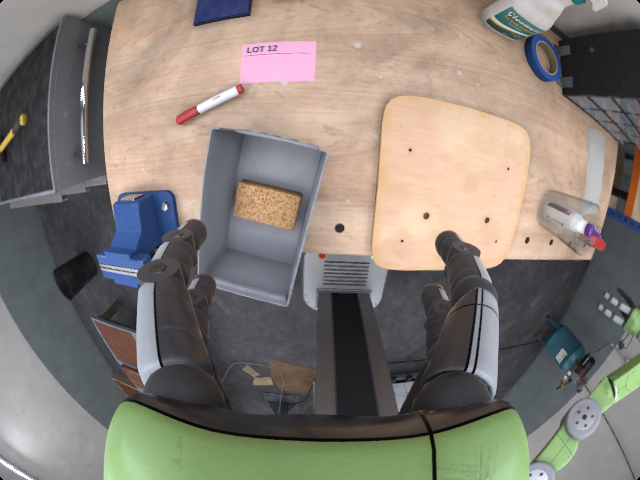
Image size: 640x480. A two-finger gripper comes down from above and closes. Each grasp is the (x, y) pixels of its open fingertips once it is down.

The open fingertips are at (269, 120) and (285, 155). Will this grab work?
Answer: Yes

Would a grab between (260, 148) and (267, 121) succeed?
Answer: Yes

